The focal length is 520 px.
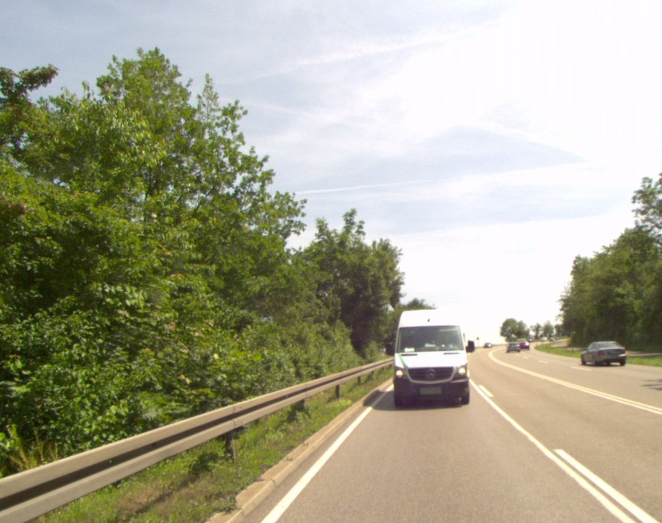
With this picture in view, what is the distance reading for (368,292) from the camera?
3408 centimetres

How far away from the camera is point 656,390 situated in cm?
1438

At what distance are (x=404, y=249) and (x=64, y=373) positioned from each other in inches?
1305

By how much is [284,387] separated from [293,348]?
11.2 feet

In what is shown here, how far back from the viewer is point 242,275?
1412 centimetres

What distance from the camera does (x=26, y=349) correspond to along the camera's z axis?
7.24 m

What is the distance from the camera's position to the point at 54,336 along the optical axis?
7572mm

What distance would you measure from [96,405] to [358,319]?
1016 inches

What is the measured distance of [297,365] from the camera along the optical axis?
17.8 m

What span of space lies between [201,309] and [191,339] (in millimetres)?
1044

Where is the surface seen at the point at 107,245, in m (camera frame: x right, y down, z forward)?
(-2.96, -0.15, 7.91)

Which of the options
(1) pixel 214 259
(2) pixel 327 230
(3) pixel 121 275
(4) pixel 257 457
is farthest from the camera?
(2) pixel 327 230

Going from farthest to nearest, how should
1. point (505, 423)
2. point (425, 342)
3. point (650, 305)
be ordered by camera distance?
point (650, 305)
point (425, 342)
point (505, 423)

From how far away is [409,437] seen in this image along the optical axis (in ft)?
29.8

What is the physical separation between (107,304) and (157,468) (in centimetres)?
432

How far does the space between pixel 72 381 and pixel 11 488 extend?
4.36 feet

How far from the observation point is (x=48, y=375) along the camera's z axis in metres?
7.24

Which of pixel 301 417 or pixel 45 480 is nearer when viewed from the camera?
pixel 45 480

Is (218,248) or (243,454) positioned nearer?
(243,454)

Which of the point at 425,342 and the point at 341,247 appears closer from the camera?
the point at 425,342

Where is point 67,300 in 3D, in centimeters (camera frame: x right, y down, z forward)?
(-341, 57, 763)

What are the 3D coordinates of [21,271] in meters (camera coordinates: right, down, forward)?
(-3.70, 0.20, 7.23)

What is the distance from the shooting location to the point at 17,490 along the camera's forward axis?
6.22 metres
